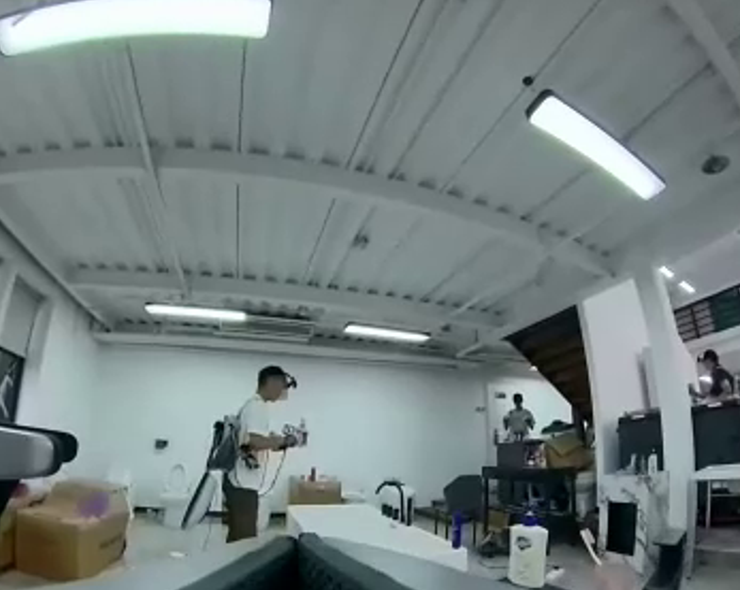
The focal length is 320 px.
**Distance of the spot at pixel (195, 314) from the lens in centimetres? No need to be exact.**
The camera is 358 cm from the spot at pixel (195, 314).

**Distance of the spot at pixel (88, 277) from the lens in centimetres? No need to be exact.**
The camera is 297 cm from the spot at pixel (88, 277).

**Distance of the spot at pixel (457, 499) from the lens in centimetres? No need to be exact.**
The camera is 314 cm from the spot at pixel (457, 499).

